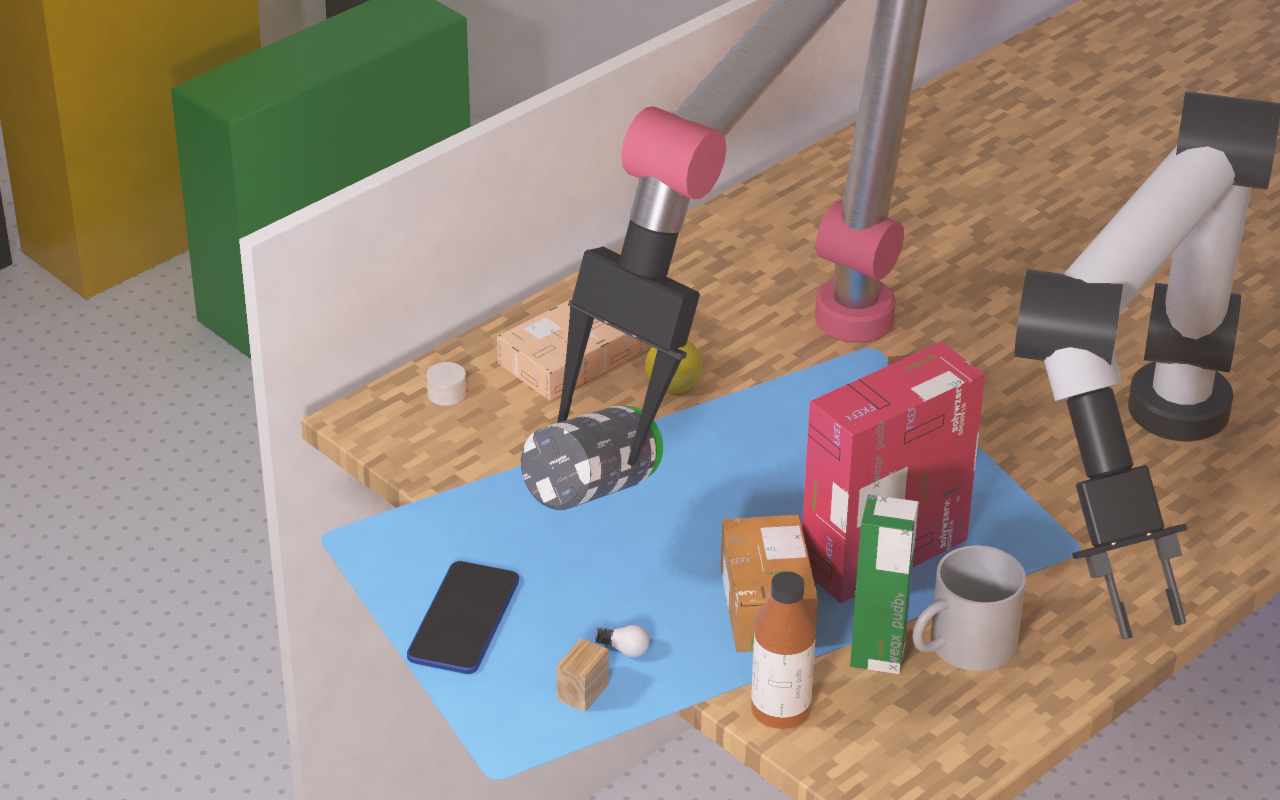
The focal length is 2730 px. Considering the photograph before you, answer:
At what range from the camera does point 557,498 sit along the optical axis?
2.591 meters

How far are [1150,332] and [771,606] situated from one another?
59.7 centimetres

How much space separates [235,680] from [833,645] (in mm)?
1530

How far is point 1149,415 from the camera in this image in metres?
2.888

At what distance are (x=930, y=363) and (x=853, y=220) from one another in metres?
0.354

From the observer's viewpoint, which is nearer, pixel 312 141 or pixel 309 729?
pixel 309 729

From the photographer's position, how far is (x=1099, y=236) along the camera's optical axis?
100.26 inches

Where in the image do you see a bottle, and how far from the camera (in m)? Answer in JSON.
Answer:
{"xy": [783, 655], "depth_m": 2.492}

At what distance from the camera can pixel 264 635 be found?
4.024 metres

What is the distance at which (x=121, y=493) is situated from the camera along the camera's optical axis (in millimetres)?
4277

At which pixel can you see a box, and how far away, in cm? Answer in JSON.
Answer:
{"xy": [883, 583], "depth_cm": 254.1}

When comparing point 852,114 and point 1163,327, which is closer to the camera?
point 1163,327

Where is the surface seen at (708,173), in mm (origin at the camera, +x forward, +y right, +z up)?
(2524, 63, 210)

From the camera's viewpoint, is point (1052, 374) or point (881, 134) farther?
point (881, 134)

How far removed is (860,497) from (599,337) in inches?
18.28

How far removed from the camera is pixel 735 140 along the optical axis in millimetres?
3312

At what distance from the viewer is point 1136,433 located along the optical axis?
2903 mm

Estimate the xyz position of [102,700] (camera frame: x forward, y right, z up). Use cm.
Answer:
(391.4, -77.1, -43.1)

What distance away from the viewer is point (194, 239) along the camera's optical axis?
4.511m
